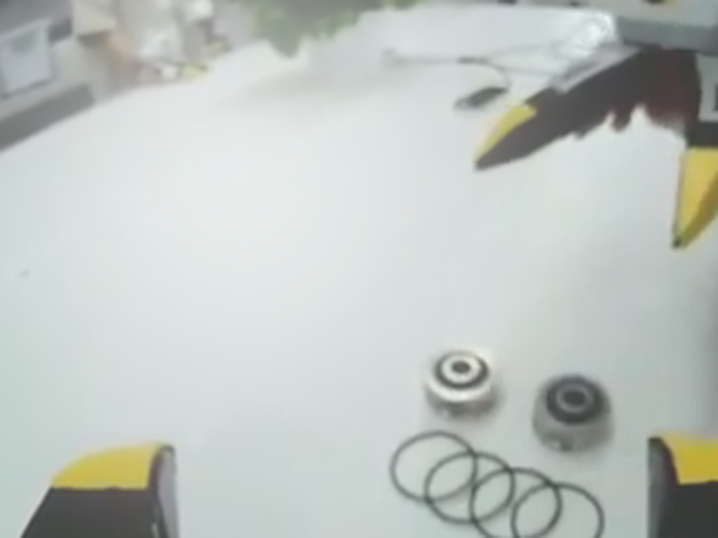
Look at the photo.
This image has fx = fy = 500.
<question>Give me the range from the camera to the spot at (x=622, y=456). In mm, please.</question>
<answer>224</answer>
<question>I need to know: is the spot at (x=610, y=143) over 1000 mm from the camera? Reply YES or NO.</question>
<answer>NO</answer>
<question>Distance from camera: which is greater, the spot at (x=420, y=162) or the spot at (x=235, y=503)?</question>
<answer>spot at (x=420, y=162)</answer>
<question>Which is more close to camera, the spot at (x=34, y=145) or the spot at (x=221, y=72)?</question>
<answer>spot at (x=34, y=145)</answer>
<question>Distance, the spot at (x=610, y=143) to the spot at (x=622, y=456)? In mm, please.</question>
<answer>430</answer>
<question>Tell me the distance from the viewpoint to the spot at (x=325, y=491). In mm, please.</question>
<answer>238</answer>
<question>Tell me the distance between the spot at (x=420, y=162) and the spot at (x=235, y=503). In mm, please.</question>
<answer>410</answer>
